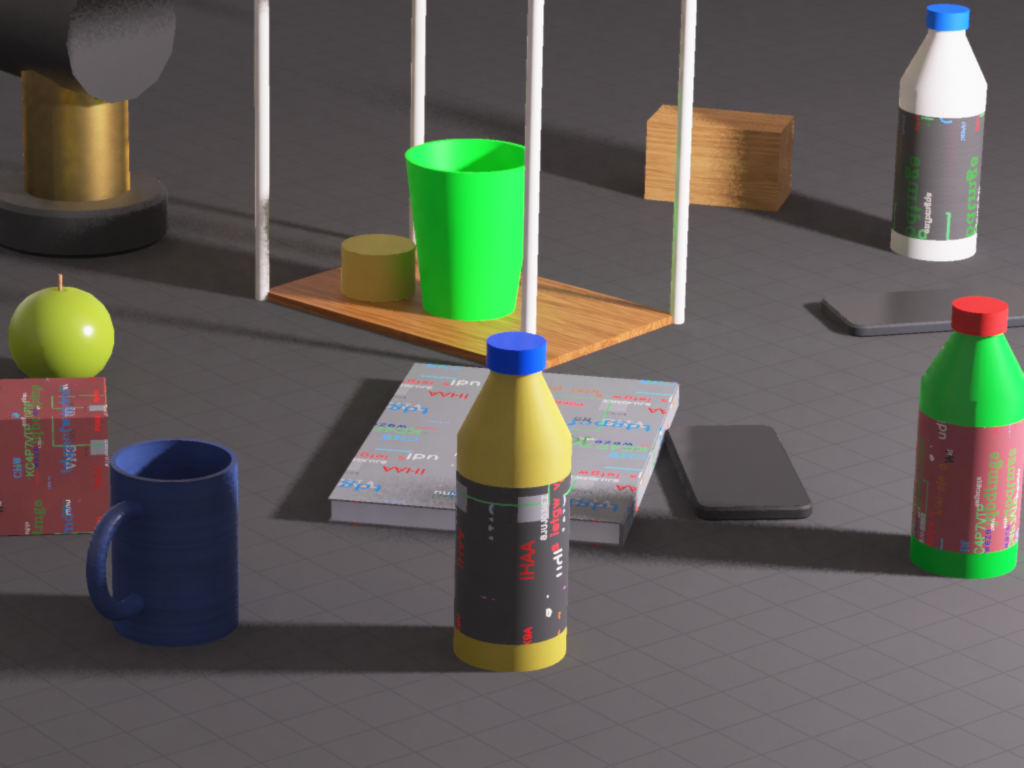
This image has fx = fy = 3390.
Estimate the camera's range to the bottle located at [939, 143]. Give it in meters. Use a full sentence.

Seen from the camera, the bottle located at [939, 143] lies at a depth of 2.40 meters.

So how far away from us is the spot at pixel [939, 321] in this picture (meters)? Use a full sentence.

From where the picture was taken, the spot at pixel [939, 321] is about 2.26 meters away.

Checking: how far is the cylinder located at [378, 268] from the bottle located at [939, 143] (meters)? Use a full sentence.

In the real scene, the cylinder located at [378, 268] and the bottle located at [939, 143] are separated by 0.42 meters, point to point.

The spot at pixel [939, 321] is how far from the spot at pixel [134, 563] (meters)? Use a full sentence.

The distance from the spot at pixel [134, 563] to the spot at pixel [939, 321] is 0.73 meters.

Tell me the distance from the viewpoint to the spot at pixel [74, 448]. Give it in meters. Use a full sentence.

The image puts the spot at pixel [74, 448] at a depth of 1.87 meters.

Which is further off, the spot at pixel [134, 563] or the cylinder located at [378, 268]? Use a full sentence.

From the camera's viewpoint, the farther of the spot at pixel [134, 563] and the cylinder located at [378, 268] is the cylinder located at [378, 268].

